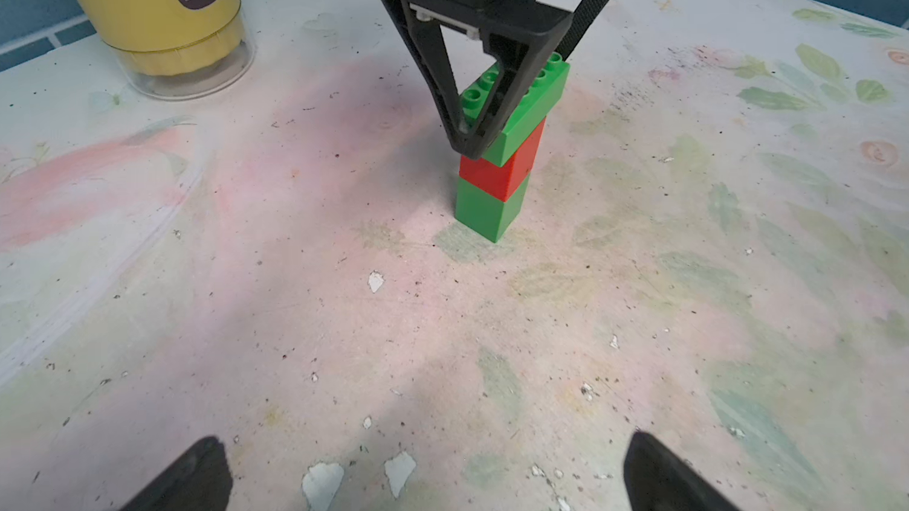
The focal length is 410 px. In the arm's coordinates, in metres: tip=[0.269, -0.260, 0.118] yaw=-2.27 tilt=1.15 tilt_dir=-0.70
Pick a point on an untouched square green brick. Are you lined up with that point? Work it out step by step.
Untouched square green brick: at (482, 211)
Spot straight below the gripper: (423, 496)
Error right in the image ≈ 0.036 m
Error up in the image ≈ 0.132 m
Image right, in the arm's axes = (cos(yaw), sin(yaw)) = (cos(-2.27), sin(-2.27)) = (-0.644, -0.765)
Image up, in the arm's axes = (-sin(yaw), cos(yaw)) = (0.765, -0.644)
Move = error right * image right + error up * image up = 0.036 * (-0.644, -0.765) + 0.132 * (0.765, -0.644) = (0.078, -0.113) m
Target = tip + move = (0.269, -0.260) + (0.078, -0.113) = (0.347, -0.373) m
Distance to move = sqrt(0.078^2 + (-0.113)^2) = 0.137 m
Lined up (within 0.02 m)? 0.137 >= 0.02, so no
